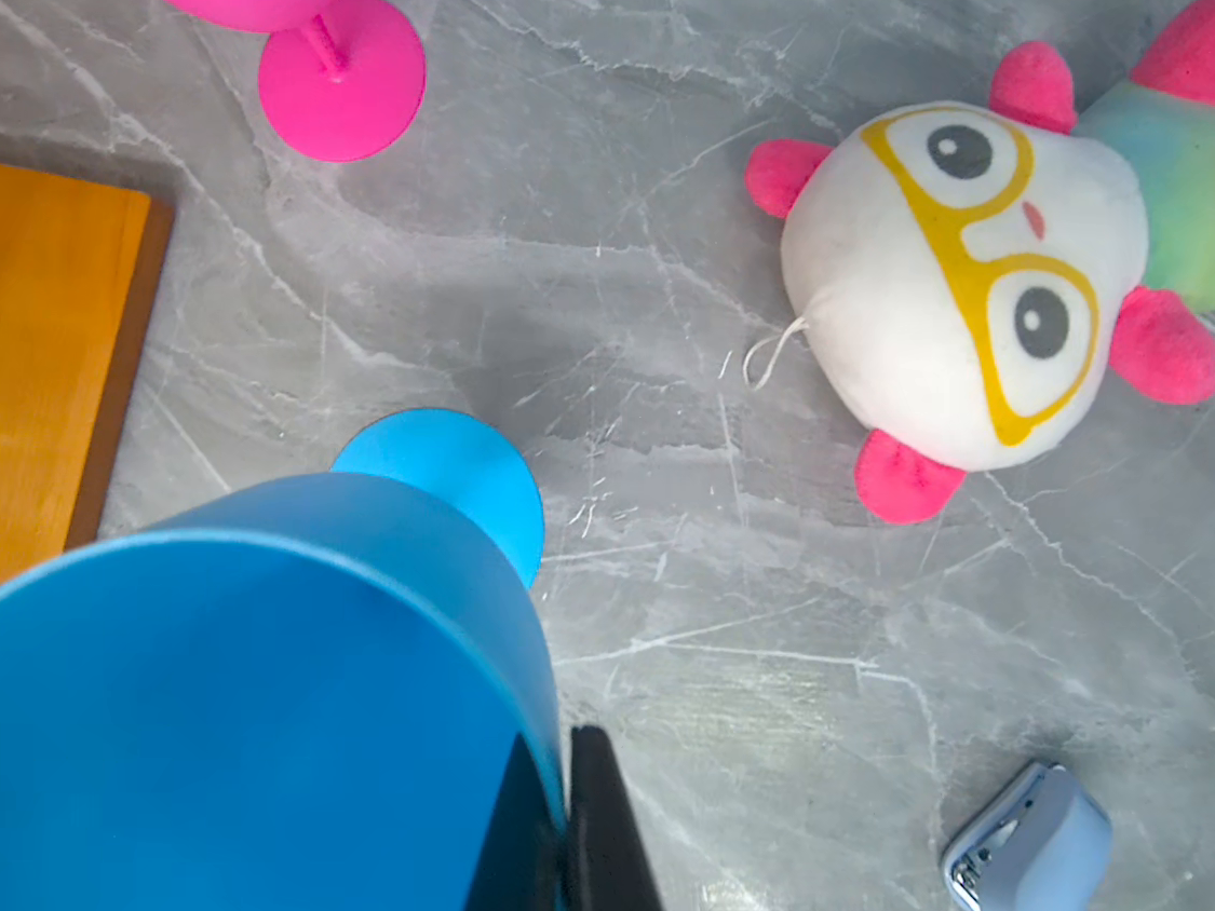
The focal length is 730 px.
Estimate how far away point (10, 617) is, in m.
0.09
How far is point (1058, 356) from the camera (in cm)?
23.4
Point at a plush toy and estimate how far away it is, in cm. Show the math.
Position in the image: (1014, 246)
Opposite edges: (1019, 48), (1166, 401)
Size in the image = √((1166 − 1019)² + (401 − 48)²) = 382 px
Actual size ≈ 12.6 cm
Distance = focal length × actual size ÷ size in the image = 730 × 12.6 ÷ 382 = 24.1 cm
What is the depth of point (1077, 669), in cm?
29.3
